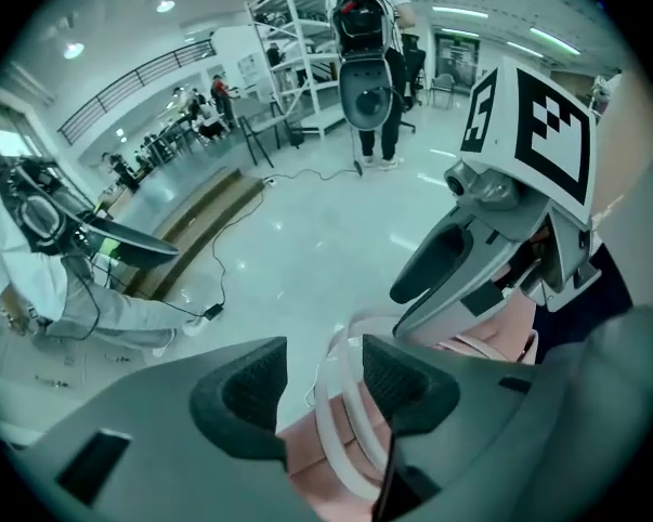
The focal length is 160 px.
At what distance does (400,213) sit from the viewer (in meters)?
1.003

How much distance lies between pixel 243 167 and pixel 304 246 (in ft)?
5.395

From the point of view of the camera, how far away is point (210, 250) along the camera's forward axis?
1.135 metres

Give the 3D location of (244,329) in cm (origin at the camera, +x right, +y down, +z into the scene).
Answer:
(-43.9, 37.1, 79.5)

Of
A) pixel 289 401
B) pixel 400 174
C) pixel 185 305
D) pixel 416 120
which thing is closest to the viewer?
pixel 289 401

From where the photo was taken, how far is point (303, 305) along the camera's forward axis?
81.5 cm

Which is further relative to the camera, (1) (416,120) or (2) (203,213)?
(1) (416,120)

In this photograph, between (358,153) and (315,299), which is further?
(358,153)

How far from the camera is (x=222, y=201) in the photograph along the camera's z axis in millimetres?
1295

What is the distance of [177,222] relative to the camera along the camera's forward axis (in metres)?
1.137

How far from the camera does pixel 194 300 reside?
36.54 inches

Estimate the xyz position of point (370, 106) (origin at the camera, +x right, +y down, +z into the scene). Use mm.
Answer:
(300, -1030, 838)

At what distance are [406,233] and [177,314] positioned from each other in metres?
1.610

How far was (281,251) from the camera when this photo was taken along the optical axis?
1.017 meters

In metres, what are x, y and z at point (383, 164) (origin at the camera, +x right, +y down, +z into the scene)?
(0.505, -0.849, 1.281)

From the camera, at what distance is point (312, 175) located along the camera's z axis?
1395mm

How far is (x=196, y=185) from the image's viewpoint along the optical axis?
1437 mm

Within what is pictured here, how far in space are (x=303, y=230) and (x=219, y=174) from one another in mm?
1271

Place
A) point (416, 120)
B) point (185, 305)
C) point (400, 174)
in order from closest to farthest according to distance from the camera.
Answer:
point (185, 305) → point (400, 174) → point (416, 120)

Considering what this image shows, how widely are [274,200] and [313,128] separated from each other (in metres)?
1.315

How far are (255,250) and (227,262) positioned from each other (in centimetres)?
21.8

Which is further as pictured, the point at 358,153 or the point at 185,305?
the point at 358,153

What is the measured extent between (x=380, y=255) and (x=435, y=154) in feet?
4.608
